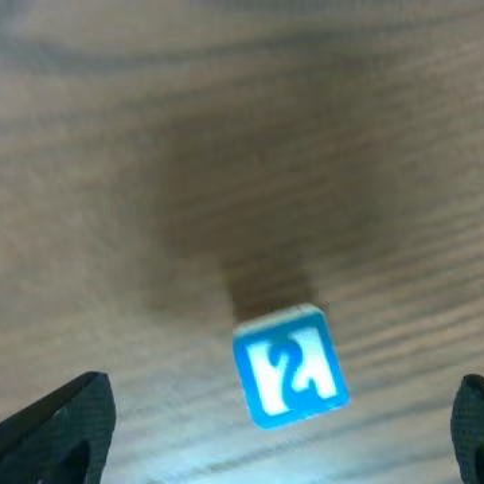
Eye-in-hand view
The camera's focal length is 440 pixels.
The distance separating the blue-sided block from the fingertips is four centimetres.
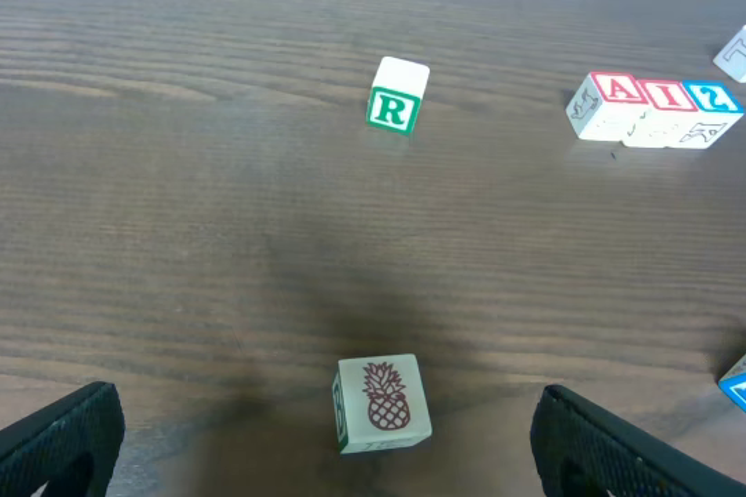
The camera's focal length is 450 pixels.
The distance separating the pineapple block at pixel <383, 420> from the fingertips is seven centimetres.
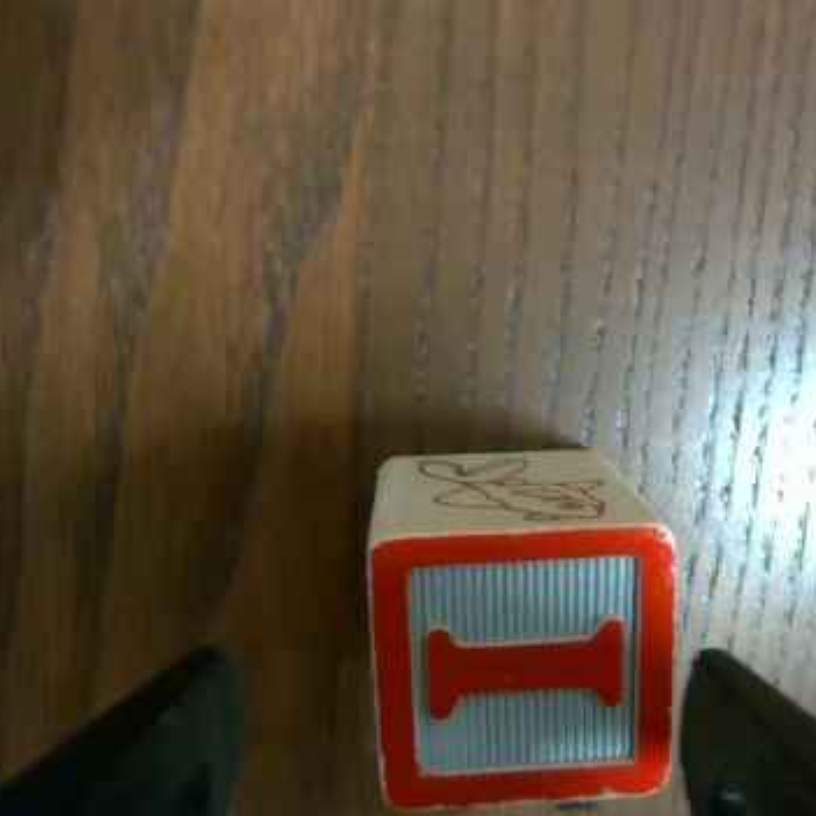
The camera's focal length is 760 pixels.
The distance separating the red-marked cube at pixel <524, 549> from the fingertips is three centimetres.
